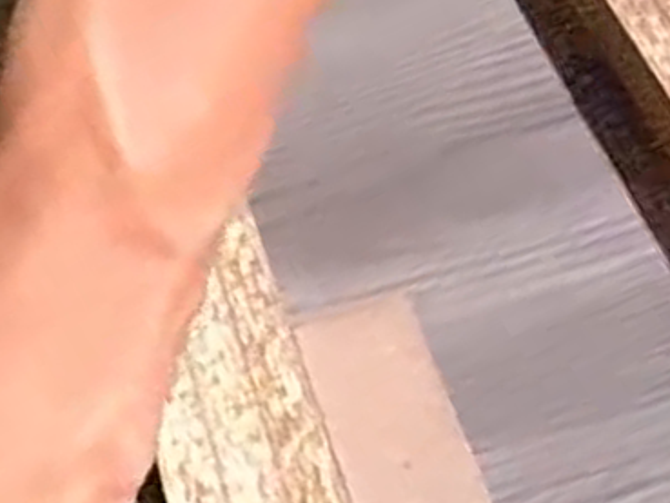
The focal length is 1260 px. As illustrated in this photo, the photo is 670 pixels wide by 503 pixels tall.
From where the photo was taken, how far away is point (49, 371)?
0.231 meters

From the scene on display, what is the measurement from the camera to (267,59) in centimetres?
24.6

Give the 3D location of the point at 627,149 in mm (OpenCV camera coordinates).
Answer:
(79, -28, 342)

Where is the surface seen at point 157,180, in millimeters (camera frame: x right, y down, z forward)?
(-34, -14, 241)

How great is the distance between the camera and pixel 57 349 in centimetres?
23.1

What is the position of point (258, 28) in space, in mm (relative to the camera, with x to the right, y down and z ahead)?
(-15, -44, 243)

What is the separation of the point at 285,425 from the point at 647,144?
0.422 ft

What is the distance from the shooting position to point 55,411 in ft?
0.760

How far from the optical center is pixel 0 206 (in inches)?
9.15

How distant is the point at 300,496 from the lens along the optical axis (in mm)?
268

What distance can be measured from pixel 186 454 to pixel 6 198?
75 mm

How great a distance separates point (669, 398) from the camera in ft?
0.989

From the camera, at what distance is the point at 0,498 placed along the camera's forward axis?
22.7 cm

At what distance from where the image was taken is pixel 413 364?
294 millimetres
